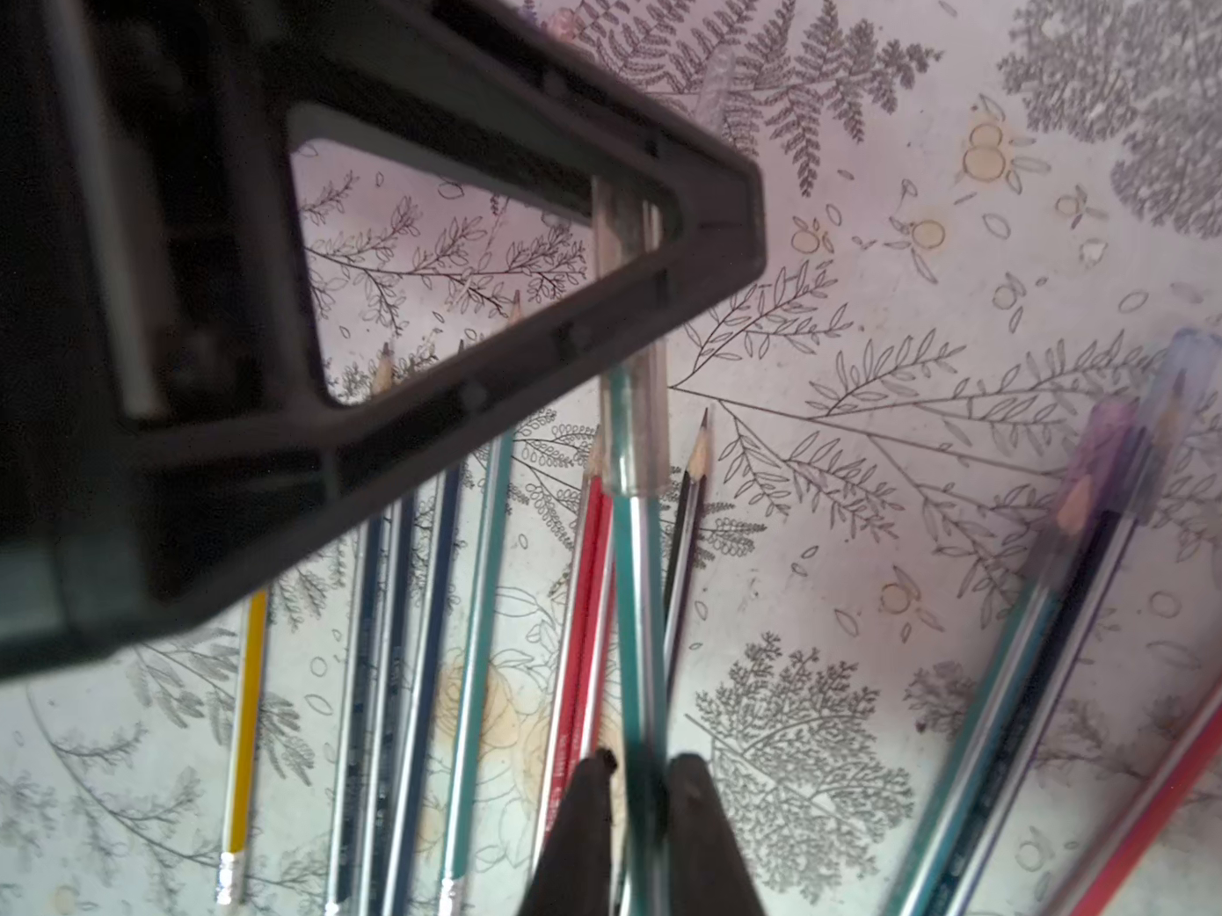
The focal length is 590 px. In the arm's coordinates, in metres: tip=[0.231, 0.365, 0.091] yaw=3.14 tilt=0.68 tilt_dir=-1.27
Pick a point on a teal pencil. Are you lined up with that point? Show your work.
Teal pencil: at (636, 599)
Spot straight below the gripper: (637, 800)
Gap right in the picture ≈ 0.001 m
Gap up in the picture ≈ 0.029 m
Picture right, in the arm's axes = (cos(yaw), sin(yaw)) = (cos(3.14), sin(3.14)) = (-1.000, 0.002)
Picture up, in the arm's axes = (-sin(yaw), cos(yaw)) = (-0.002, -1.000)
Move = gap right × picture right + gap up × picture up = 0.001 × (-1.000, 0.002) + 0.029 × (-0.002, -1.000) = (-0.001, -0.029) m
Target = tip + move = (0.231, 0.365) + (-0.001, -0.029) = (0.230, 0.336) m
Distance to move = √((-0.001)² + (-0.029)²) = 0.029 m
Lined up (within 0.02 m)? 0.029 ≥ 0.02, so no
